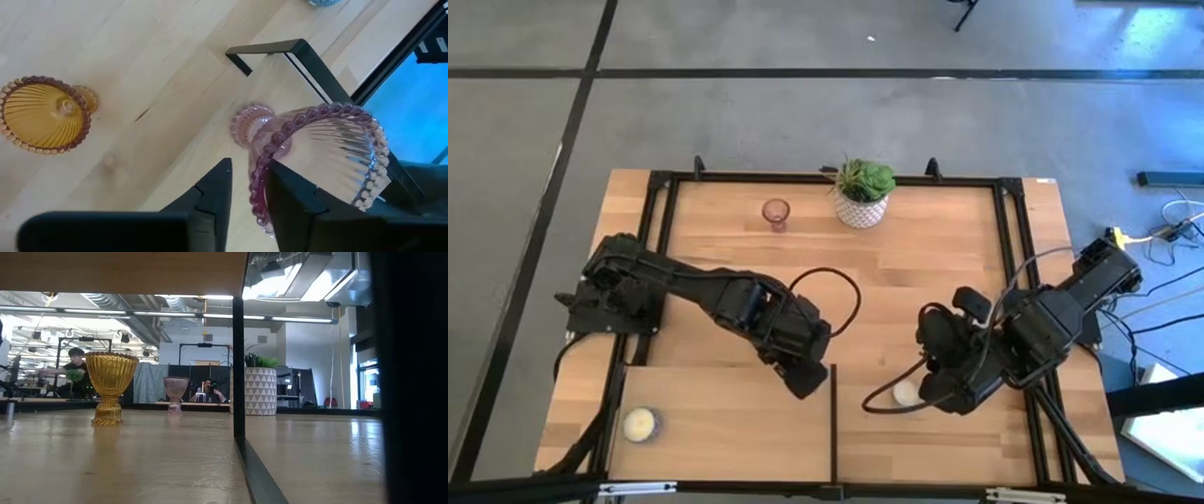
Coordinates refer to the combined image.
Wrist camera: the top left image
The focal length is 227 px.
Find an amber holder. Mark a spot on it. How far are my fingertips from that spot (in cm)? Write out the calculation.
Where the fingertips would meet: at (247, 168), depth ~ 11.0 cm
Amber holder: at (45, 116), depth ~ 19.8 cm
Ahead = object depth - fingertip depth = 19.8 - 11.0 = 8.8 cm
Right of the fingertips ~ -16.9 cm
Down from the fingertips ~ -3.0 cm
Distance = sqrt(ahead**2 + right**2 + down**2) = sqrt(8.8**2 + (-16.9)**2 + (-3.0)**2) = 19.3 cm
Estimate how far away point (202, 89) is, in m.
0.31
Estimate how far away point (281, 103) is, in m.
0.18
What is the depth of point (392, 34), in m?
0.37
